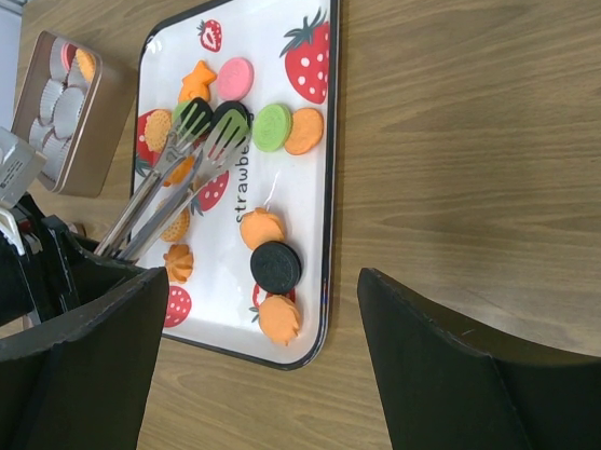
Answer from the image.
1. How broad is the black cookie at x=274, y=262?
1.8 inches
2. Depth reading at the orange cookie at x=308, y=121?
14.2 inches
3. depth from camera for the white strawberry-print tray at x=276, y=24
15.8 inches
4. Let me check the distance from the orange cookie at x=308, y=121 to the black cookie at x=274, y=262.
4.9 inches
